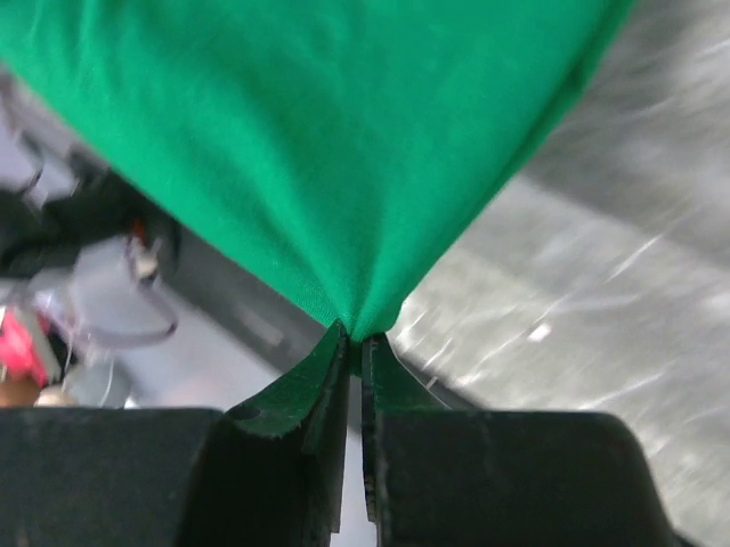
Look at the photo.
The range from the camera to the point at (457, 262) is 9.8 inches.
From where the picture was taken, the point at (667, 343) is about 7.8 inches away.
The point at (175, 161) is at a depth of 7.2 inches.
A straight line from the point at (546, 318) to the point at (432, 354) would be 3.4 inches long.
Of the point at (241, 190) and the point at (432, 354), nearest the camera position is the point at (241, 190).
The distance between the camera and the point at (546, 318) comes out to 9.0 inches.
The distance from the camera to the point at (357, 316) is 5.7 inches.
The vector from the point at (457, 262) to the point at (667, 343) has a length of 4.2 inches.
